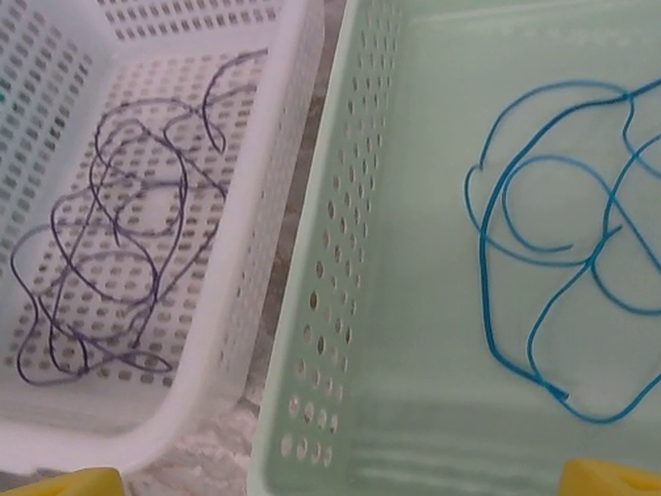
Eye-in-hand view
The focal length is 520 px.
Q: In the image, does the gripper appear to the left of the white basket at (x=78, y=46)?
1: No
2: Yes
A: 1
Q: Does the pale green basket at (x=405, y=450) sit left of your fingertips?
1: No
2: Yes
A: 1
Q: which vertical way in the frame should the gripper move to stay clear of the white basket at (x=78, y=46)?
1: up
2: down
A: 2
